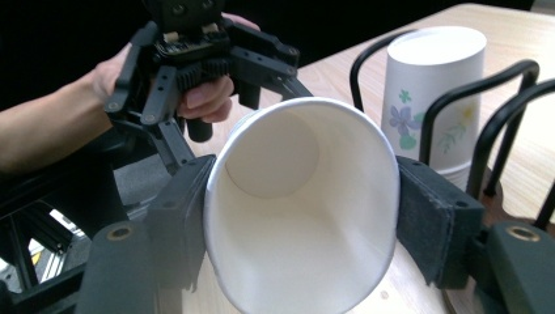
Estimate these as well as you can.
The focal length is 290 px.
which farther pixel (279, 166) or pixel (393, 160): Pixel (279, 166)
sensor-to-pixel (456, 147) distance: 7.3 in
closest between pixel (347, 215) and pixel (198, 155): Pixel (347, 215)
greater camera distance (pixel (259, 55), pixel (490, 291)): Pixel (259, 55)
distance pixel (456, 147) to pixel (198, 155): 12.5 in
